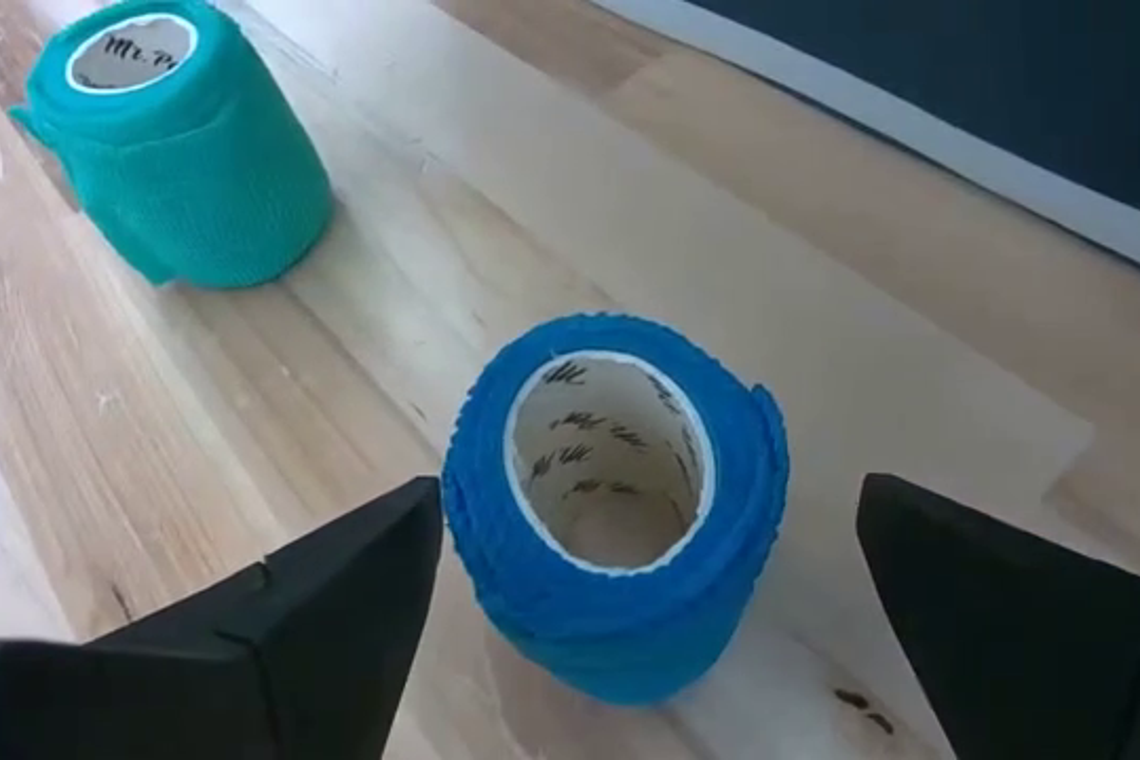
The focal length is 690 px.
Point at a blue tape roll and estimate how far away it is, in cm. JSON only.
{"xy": [617, 503], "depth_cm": 13.9}
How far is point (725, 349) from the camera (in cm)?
15.5
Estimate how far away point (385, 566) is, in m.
0.084
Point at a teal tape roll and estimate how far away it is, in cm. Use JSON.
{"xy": [174, 144], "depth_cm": 14.3}
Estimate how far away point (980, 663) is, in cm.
7.9
